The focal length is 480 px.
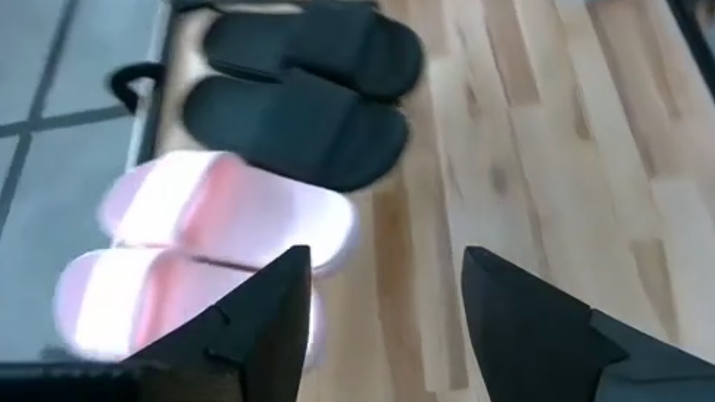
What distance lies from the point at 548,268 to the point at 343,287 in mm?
225

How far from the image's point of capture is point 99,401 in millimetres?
35

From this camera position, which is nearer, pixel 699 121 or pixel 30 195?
pixel 699 121

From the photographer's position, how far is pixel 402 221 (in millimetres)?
572

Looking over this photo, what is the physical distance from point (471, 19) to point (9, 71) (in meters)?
2.604

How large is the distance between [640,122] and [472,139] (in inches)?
7.54

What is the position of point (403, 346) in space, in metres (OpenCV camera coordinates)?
(0.049, 0.155, 0.512)

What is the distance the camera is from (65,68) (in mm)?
2284

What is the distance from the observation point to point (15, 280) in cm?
181.7

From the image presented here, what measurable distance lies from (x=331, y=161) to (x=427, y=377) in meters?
0.248

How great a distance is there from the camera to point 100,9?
2.429 metres

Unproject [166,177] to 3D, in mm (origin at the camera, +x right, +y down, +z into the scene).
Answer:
(-168, -21, 417)

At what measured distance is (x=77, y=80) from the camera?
2.227 meters

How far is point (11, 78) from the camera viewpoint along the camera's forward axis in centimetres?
234.2

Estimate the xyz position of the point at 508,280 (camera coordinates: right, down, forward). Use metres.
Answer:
(0.027, 0.014, 0.087)

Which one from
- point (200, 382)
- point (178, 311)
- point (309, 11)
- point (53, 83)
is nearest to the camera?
point (200, 382)

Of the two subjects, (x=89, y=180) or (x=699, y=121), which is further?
(x=89, y=180)

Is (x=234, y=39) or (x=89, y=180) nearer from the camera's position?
(x=234, y=39)

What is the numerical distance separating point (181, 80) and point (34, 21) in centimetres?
242.3

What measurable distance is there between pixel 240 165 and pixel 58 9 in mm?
2762

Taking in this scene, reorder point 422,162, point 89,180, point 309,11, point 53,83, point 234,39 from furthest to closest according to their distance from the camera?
point 53,83 → point 89,180 → point 422,162 → point 234,39 → point 309,11

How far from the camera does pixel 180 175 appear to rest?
0.411 m

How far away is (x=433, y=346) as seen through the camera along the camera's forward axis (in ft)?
1.658
